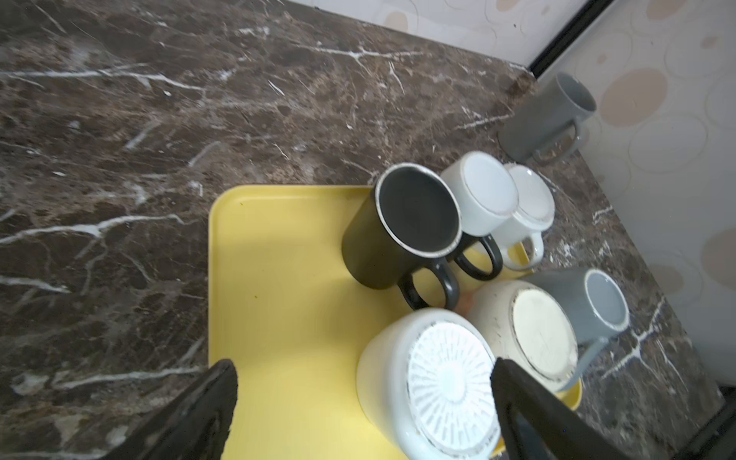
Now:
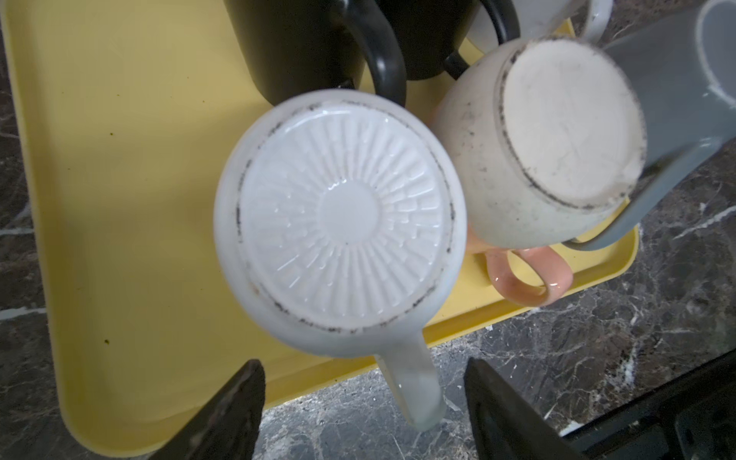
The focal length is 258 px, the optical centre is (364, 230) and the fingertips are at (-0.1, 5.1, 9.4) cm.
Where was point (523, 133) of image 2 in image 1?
[523, 337]
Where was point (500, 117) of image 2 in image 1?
[513, 331]
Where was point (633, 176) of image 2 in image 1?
[574, 360]
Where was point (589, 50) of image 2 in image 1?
[543, 293]
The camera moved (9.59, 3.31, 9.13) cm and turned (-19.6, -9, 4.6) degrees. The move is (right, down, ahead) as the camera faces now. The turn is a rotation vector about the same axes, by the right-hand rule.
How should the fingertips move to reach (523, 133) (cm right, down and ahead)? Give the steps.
Same point in image 1: (523, 337)
Lens distortion: small, but non-square pixels can throw off triangulation
Depth by eye ≈ 9.5 cm
Right of the camera ≈ 5.9 cm
Down from the camera ≈ -3.4 cm
Offset = (right, down, depth) − fingertips = (5.9, -3.4, 9.5) − (-0.1, 5.1, 9.4) = (6.0, -8.5, 0.1) cm
Would the fingertips close on that exact spot? no
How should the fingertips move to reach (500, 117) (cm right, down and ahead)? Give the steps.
Same point in image 1: (513, 331)
Lens distortion: small, but non-square pixels can throw off triangulation
Depth by eye ≈ 9.3 cm
Right of the camera ≈ 4.9 cm
Down from the camera ≈ -3.8 cm
Offset = (right, down, depth) − fingertips = (4.9, -3.8, 9.3) − (-0.1, 5.1, 9.4) = (5.0, -8.9, -0.1) cm
Would the fingertips close on that exact spot? no
